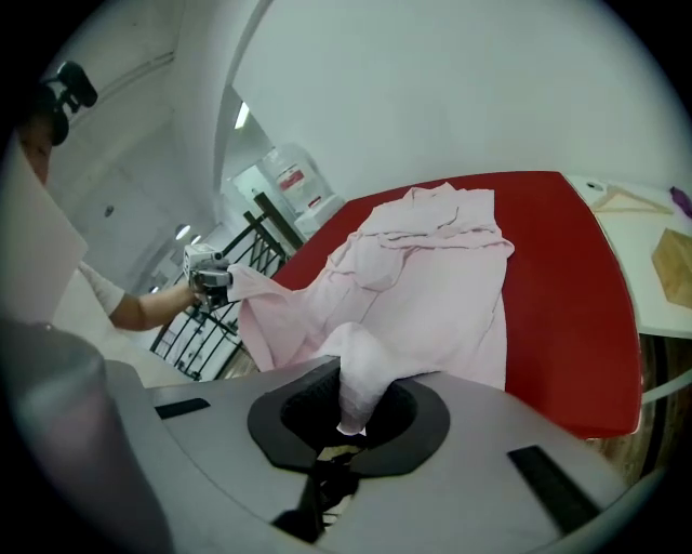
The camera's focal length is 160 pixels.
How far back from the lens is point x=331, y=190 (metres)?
It's 1.114 metres away.
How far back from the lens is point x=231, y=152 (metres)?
It's 2.693 metres away.
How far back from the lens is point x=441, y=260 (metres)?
It's 0.342 metres away.
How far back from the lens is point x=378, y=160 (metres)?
It's 0.760 metres away.
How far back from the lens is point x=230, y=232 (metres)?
It's 4.524 metres away.
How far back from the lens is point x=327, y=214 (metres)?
It's 1.040 metres away.
